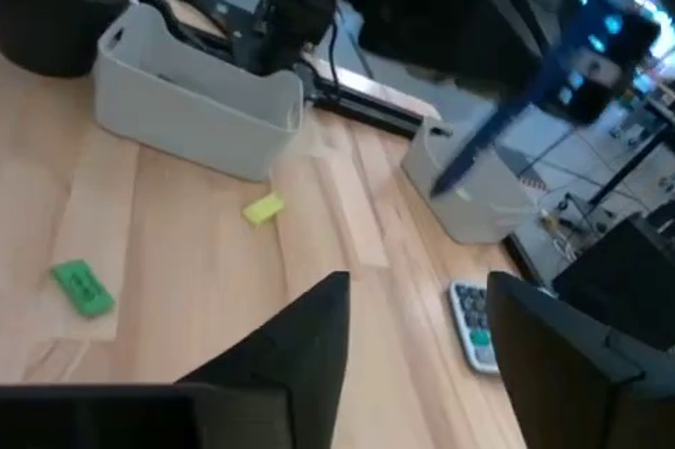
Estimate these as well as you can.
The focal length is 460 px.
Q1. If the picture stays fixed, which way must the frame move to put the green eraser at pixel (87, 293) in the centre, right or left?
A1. Left.

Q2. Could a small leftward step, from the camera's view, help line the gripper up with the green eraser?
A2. Yes.

